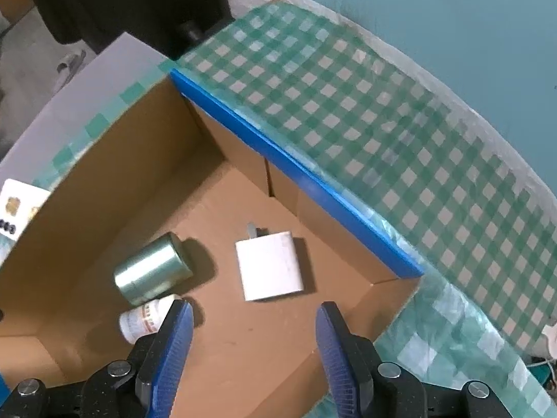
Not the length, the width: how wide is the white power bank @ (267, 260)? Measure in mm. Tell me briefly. From the image, the width of the white power bank @ (267, 260) is estimated at 47 mm.
